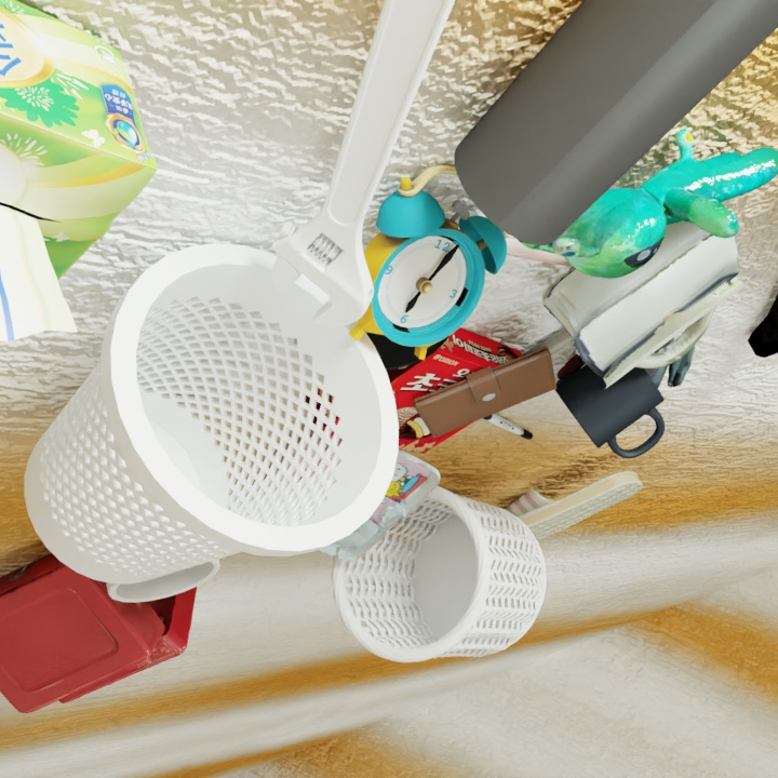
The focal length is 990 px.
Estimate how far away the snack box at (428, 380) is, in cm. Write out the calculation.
Opposite edges: (380, 352), (521, 353)
Real size ≈ 12.3 cm
Size in pixels = √((521 − 380)² + (353 − 352)²) = 141 px
Depth = focal length × real size ÷ size in pixels = 990 × 12.3 ÷ 141 = 86.4 cm
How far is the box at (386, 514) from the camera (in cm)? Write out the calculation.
Opposite edges: (421, 459), (339, 559)
Real size ≈ 12.7 cm
Size in pixels = √((421 − 339)² + (559 − 459)²) = 129 px
Depth = focal length × real size ÷ size in pixels = 990 × 12.7 ÷ 129 = 97.5 cm
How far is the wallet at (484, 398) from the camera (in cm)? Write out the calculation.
Opposite edges: (414, 421), (552, 361)
Real size ≈ 13.0 cm
Size in pixels = √((552 − 414)² + (421 − 361)²) = 150 px
Depth = focal length × real size ÷ size in pixels = 990 × 13.0 ÷ 150 = 85.8 cm
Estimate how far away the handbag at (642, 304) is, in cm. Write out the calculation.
Opposite edges: (561, 325), (737, 244)
Real size ≈ 15.9 cm
Size in pixels = √((737 − 561)² + (325 − 244)²) = 194 px
Depth = focal length × real size ÷ size in pixels = 990 × 15.9 ÷ 194 = 81.1 cm
